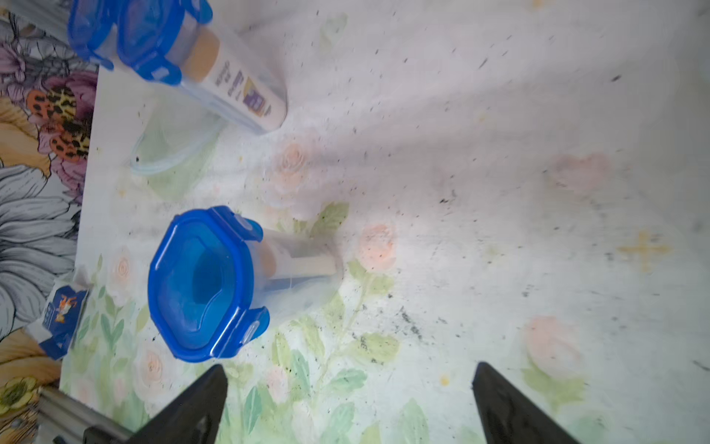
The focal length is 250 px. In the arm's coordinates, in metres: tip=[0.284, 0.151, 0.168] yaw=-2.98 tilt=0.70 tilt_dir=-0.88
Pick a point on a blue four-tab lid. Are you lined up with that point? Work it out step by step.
Blue four-tab lid: pixel (200, 278)
Where the gripper would land if lowered straight down: (415, 308)
Error right in the image ≈ -0.109 m
Error up in the image ≈ 0.031 m
Image right, in the arm's axes = (cos(yaw), sin(yaw)) = (cos(-2.98), sin(-2.98)) = (-0.987, -0.161)
Image up, in the arm's axes = (-sin(yaw), cos(yaw)) = (0.161, -0.987)
Move = error right · image right + error up · image up = -0.109 · (-0.987, -0.161) + 0.031 · (0.161, -0.987) = (0.113, -0.013) m
New position = tip + move = (0.284, 0.151) + (0.113, -0.013) = (0.397, 0.138) m
Length of the move = √(0.113² + (-0.013)²) = 0.114 m
Lined up (within 0.02 m)? 0.114 ≥ 0.02, so no
